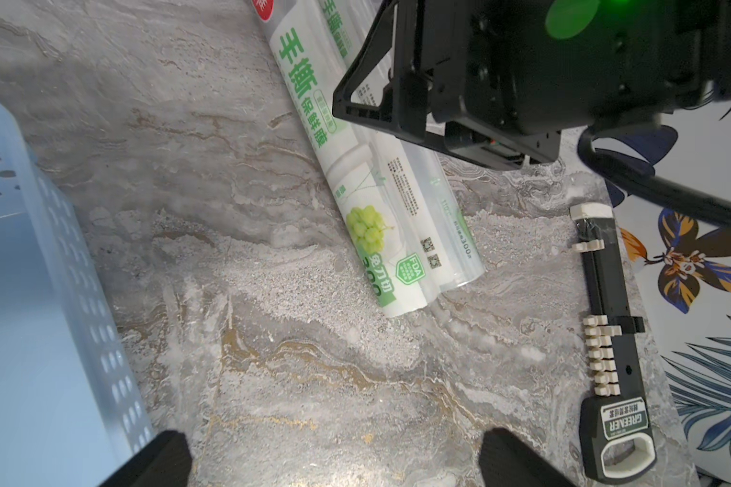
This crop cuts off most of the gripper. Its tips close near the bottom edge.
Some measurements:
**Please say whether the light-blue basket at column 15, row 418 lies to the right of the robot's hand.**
No.

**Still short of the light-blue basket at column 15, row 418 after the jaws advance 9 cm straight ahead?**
No.

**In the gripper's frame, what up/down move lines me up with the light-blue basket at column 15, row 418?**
6.3 cm down.

